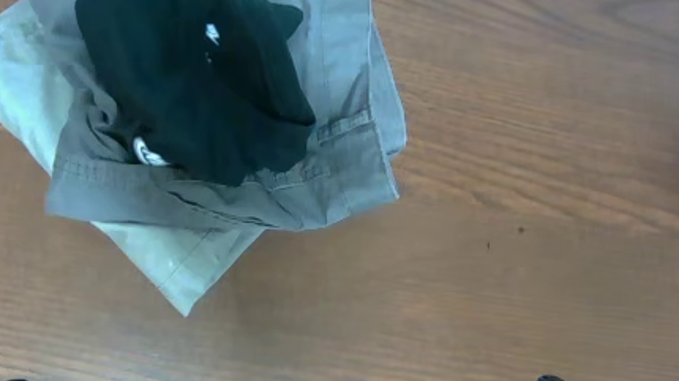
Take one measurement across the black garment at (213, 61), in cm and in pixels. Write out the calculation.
Actual span ≈ 12.9 cm
Opposite edges: (105, 93), (286, 41)
Span in pixels = √((286 − 105)² + (93 − 41)²) = 188 px
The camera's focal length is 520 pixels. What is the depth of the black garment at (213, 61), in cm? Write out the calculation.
Distance from the camera = focal length × actual span ÷ span in pixels = 520 × 12.9 ÷ 188 = 35.7 cm
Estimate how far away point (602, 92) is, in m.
0.525
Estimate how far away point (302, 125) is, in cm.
36.4
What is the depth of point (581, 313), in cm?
46.1
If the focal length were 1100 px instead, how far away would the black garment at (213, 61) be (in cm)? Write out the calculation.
Distance from the camera = focal length × actual span ÷ span in pixels = 1100 × 12.9 ÷ 188 = 75.5 cm
